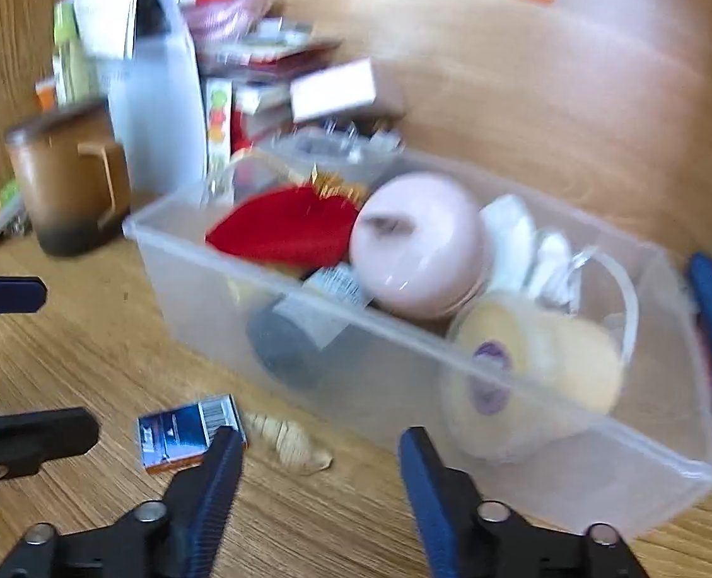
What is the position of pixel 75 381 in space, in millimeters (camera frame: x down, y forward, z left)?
(45, 166, 150)

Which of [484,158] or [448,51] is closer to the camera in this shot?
[448,51]

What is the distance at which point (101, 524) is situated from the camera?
0.113 meters

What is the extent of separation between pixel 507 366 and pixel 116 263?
0.858 ft

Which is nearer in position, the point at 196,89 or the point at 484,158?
the point at 196,89

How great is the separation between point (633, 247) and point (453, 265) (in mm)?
144

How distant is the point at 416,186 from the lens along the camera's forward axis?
0.159 meters

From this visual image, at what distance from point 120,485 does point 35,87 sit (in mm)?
422

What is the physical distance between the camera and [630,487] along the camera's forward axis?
0.097 meters

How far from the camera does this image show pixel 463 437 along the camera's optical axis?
0.128 meters

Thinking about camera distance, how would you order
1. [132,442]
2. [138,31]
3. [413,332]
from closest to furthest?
[413,332] → [132,442] → [138,31]

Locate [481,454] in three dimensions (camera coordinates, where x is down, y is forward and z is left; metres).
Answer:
(0.059, 0.129, -0.048)

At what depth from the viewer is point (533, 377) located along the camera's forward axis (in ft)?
0.399

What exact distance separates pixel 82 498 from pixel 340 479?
11.7 centimetres

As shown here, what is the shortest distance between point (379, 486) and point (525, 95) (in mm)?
308

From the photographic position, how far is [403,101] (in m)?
0.324

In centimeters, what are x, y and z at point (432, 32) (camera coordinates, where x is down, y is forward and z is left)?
(-22.2, 27.8, -7.0)

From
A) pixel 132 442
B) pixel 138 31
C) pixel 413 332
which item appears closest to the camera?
pixel 413 332

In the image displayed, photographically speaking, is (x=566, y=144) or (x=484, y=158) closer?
(x=566, y=144)

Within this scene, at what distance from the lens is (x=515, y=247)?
0.167 meters

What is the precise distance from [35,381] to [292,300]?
17.0 centimetres

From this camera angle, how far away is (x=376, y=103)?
0.900ft

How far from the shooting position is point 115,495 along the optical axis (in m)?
0.124
